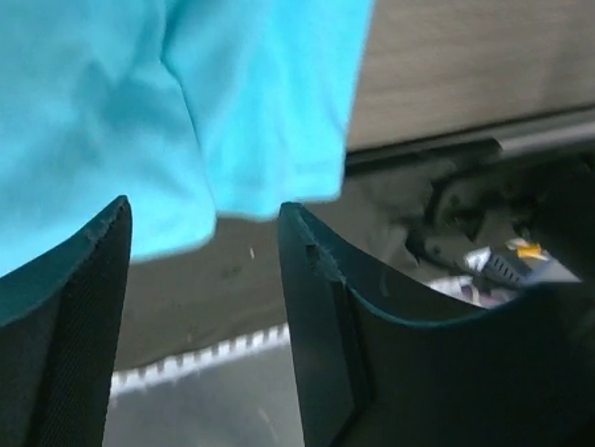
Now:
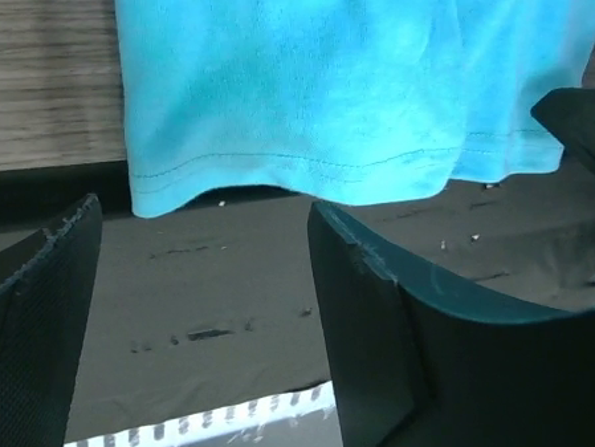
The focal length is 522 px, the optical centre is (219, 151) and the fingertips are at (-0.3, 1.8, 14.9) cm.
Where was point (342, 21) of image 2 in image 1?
[89, 134]
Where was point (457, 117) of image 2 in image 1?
[198, 189]
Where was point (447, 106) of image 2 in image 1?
[186, 183]
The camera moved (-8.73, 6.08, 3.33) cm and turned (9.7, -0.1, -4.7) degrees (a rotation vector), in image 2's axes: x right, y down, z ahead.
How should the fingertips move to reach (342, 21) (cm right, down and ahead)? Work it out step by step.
Same point in image 1: (89, 134)
Lens distortion: small
Corrected for the turn = (89, 134) rotated by (-9.7, 0.1, 4.7) degrees = (87, 212)
Shift in x = 87 − 342 = -255 px
Pixels from centre = 87 − 219 = -132 px
Depth = (focal length × move right − pixels from centre × move ahead) / shift = (522 × (-8.73) − (-132) × 3.33) / (-255) = (-4557.06 − (-439.56)) / (-255) = -4117.5 / (-255) = 16.1 cm
Right of the camera = (x − centre x) × depth / focal length = (342 − 219) × 16.1 / 522 = 3.8 cm
Down from the camera = (y − centre y) × depth / focal length = (21 − 151) × 16.1 / 522 = -4.0 cm
From the fingertips = (right, down, depth) − fingertips = (3.8, -4.0, 16.1) − (-0.3, 1.8, 14.9) = (4.1, -5.8, 1.2) cm
Between the fingers? no
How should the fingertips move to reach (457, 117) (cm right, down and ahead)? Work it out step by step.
Same point in image 1: (198, 189)
Lens distortion: small
Corrected for the turn = (198, 189) rotated by (-9.7, 0.1, 4.7) degrees = (192, 278)
Shift in x = 192 − 457 = -265 px
Pixels from centre = 192 − 219 = -27 px
Depth = (focal length × move right − pixels from centre × move ahead) / shift = (522 × (-8.73) − (-27) × 3.33) / (-265) = (-4557.06 − (-89.91)) / (-265) = -4467.15 / (-265) = 16.9 cm
Right of the camera = (x − centre x) × depth / focal length = (457 − 219) × 16.9 / 522 = 7.7 cm
Down from the camera = (y − centre y) × depth / focal length = (117 − 151) × 16.9 / 522 = -1.1 cm
From the fingertips = (right, down, depth) − fingertips = (7.7, -1.1, 16.9) − (-0.3, 1.8, 14.9) = (8.0, -2.9, 2.0) cm
Between the fingers? no
